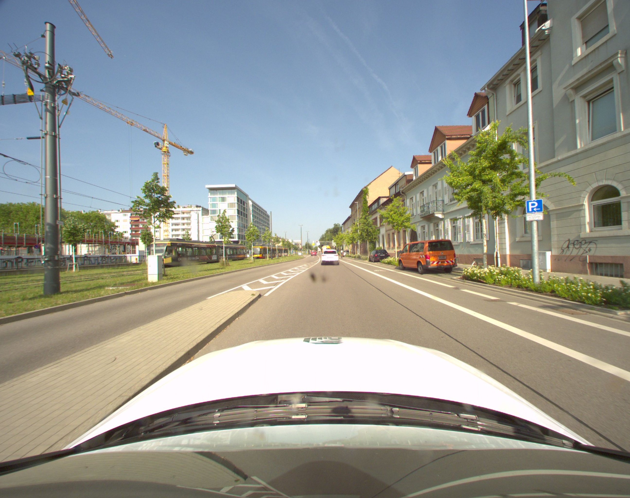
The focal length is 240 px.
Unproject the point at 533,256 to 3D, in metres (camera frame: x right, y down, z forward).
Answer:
(11.08, 0.47, 12.19)

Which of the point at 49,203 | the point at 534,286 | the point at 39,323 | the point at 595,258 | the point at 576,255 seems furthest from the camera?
the point at 576,255

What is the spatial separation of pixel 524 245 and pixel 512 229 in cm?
120

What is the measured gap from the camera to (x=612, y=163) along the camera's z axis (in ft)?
28.7

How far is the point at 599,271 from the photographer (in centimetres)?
938

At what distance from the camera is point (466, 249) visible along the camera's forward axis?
57.5 feet

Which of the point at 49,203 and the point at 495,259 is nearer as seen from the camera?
the point at 49,203

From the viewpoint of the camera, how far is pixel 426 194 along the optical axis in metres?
23.5

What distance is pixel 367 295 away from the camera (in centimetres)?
800

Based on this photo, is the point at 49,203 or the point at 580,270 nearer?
the point at 49,203

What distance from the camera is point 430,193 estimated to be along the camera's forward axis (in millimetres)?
22636

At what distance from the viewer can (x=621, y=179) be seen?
850 centimetres

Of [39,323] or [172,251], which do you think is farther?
[172,251]

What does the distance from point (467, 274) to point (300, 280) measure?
788cm

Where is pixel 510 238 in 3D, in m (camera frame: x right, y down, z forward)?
(11.06, -0.54, 13.65)

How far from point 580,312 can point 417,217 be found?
21.3 m

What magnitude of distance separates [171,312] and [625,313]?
34.2 feet

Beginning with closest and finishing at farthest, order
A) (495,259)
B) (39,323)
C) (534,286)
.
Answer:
(39,323), (534,286), (495,259)

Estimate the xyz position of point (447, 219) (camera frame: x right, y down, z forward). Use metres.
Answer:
(10.83, -2.34, 19.87)

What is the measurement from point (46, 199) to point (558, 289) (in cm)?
1686

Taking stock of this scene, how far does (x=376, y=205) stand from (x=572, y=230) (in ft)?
109

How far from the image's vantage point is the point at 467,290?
348 inches

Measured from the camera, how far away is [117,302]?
7.42 metres
